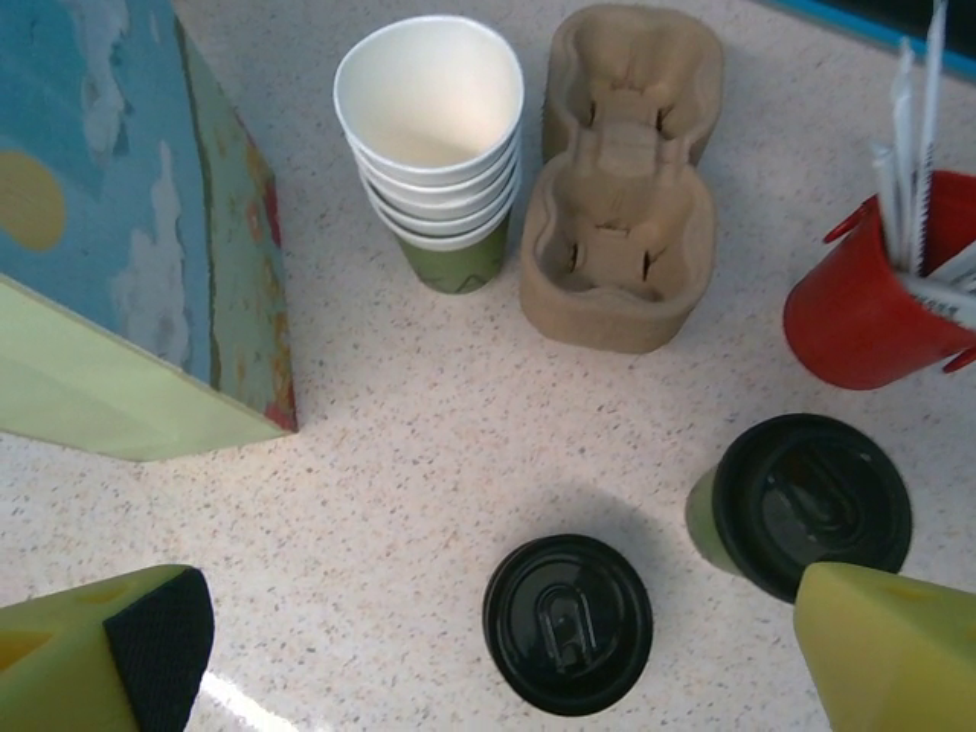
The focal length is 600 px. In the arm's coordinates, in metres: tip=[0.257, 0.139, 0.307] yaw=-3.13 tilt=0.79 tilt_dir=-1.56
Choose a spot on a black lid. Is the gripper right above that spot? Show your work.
Black lid: at (568, 606)
Going straight down, the gripper lands at: (499, 580)
Gap right in the image ≈ 0.038 m
Gap up in the image ≈ -0.014 m
Image right, in the arm's axes = (cos(yaw), sin(yaw)) = (cos(-3.13), sin(-3.13)) = (-1.000, -0.012)
Image up, in the arm's axes = (-sin(yaw), cos(yaw)) = (0.012, -1.000)
Move = gap right * image right + gap up * image up = 0.038 * (-1.000, -0.012) + (-0.014) * (0.012, -1.000) = (-0.038, 0.014) m
Goal = tip + move = (0.257, 0.139) + (-0.038, 0.014) = (0.219, 0.153) m
Length of the move = sqrt((-0.038)^2 + 0.014^2) = 0.040 m
Lined up (within 0.02 m)? 0.040 >= 0.02, so no
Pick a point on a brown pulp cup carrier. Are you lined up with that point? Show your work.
Brown pulp cup carrier: at (618, 237)
Going straight down, the gripper lands at: (499, 580)
Gap right in the image ≈ 0.078 m
Gap up in the image ≈ 0.202 m
Image right, in the arm's axes = (cos(yaw), sin(yaw)) = (cos(-3.13), sin(-3.13)) = (-1.000, -0.012)
Image up, in the arm's axes = (-sin(yaw), cos(yaw)) = (0.012, -1.000)
Move = gap right * image right + gap up * image up = 0.078 * (-1.000, -0.012) + 0.202 * (0.012, -1.000) = (-0.076, -0.203) m
Goal = tip + move = (0.257, 0.139) + (-0.076, -0.203) = (0.181, -0.064) m
Length of the move = sqrt((-0.076)^2 + (-0.203)^2) = 0.217 m
Lined up (within 0.02 m)? 0.217 >= 0.02, so no
